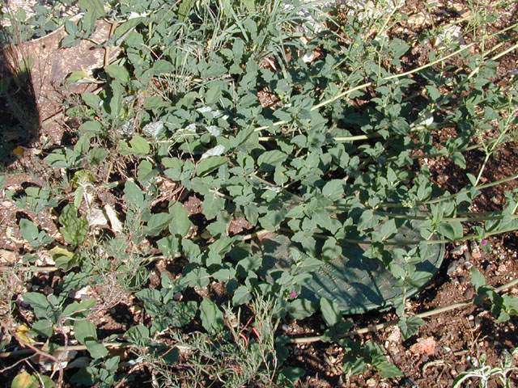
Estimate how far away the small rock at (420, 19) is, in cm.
410.5
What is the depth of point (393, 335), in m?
2.518
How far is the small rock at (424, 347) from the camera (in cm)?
248.8
